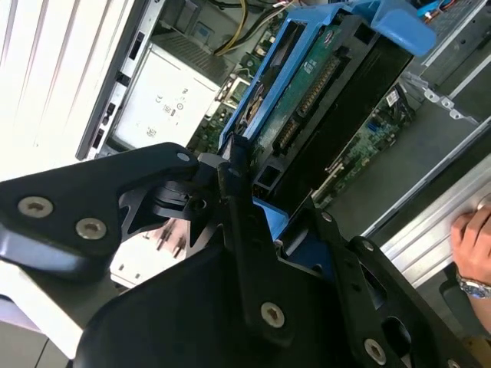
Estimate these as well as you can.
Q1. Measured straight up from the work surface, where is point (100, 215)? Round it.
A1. It's 0.40 m up.

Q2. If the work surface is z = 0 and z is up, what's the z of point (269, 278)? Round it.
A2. It's 0.41 m up.

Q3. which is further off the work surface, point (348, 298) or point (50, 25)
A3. It's point (348, 298).

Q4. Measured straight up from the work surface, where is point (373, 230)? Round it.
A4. It's 0.16 m up.

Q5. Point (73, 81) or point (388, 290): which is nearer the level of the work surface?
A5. It's point (73, 81).

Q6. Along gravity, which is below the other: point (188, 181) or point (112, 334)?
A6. Point (188, 181) is lower.

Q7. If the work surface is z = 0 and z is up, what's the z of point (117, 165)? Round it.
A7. Its height is 0.38 m.

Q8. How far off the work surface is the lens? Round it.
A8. The camera is at 0.46 m.

